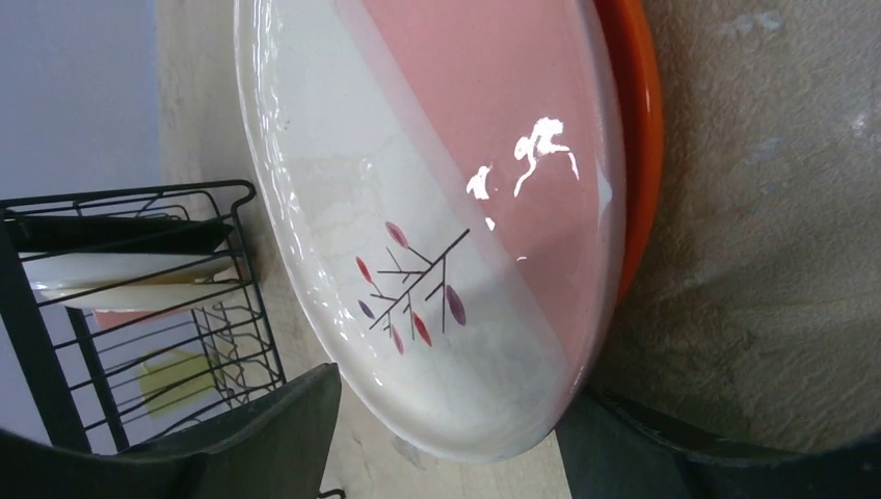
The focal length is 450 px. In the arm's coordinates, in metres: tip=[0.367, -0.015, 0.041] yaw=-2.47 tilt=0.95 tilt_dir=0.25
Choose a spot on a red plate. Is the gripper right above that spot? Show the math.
Red plate: pixel (636, 155)
Spot straight below the gripper: (456, 359)
Gap right in the image ≈ 0.049 m
Gap up in the image ≈ 0.073 m
Image right, in the arm's axes = (cos(yaw), sin(yaw)) = (cos(-2.47), sin(-2.47)) = (-0.783, -0.622)
Image up, in the arm's axes = (-sin(yaw), cos(yaw)) = (0.622, -0.783)
Move = gap right * image right + gap up * image up = 0.049 * (-0.783, -0.622) + 0.073 * (0.622, -0.783) = (0.007, -0.088) m
New position = tip + move = (0.367, -0.015) + (0.007, -0.088) = (0.374, -0.103) m
Distance to move = sqrt(0.007^2 + (-0.088)^2) = 0.088 m
Lined up (within 0.02 m)? 0.088 >= 0.02, so no
